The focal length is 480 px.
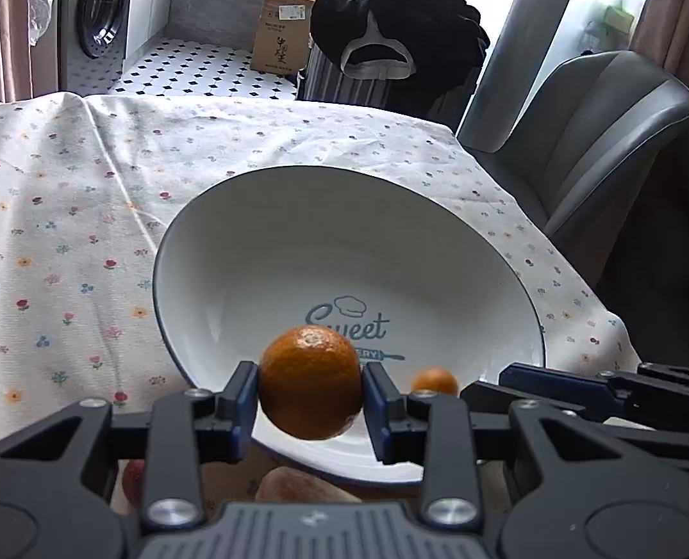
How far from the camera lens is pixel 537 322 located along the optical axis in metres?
0.261

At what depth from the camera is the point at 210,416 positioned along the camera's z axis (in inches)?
4.03

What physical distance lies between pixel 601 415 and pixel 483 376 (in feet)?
0.289

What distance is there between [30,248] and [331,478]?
0.711ft

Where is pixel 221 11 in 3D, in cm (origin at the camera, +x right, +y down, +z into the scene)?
(-67.3, -150.4, 230.8)

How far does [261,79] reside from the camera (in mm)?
2214

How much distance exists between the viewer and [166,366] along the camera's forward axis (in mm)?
220

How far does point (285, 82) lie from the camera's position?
2227 mm

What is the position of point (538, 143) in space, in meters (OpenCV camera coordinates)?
(0.516, -0.352, 1.149)

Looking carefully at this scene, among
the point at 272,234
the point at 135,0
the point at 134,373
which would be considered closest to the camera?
the point at 134,373

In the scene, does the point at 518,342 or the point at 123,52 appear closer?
the point at 518,342

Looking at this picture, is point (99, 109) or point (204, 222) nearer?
point (204, 222)

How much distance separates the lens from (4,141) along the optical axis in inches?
10.96

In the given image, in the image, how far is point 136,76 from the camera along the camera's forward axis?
6.426 ft

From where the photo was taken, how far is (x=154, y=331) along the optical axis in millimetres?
231

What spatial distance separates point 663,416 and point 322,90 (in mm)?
1203

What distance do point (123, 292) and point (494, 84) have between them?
122.9 centimetres

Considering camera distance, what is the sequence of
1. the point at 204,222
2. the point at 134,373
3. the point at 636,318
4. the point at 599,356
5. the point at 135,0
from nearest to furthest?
the point at 134,373, the point at 204,222, the point at 599,356, the point at 636,318, the point at 135,0

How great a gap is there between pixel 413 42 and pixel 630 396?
3.554 ft

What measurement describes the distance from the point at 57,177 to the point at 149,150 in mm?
78

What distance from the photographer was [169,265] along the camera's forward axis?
0.216 meters

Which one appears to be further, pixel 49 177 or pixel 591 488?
pixel 49 177

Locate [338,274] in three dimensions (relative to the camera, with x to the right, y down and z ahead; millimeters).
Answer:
(-4, -3, 291)
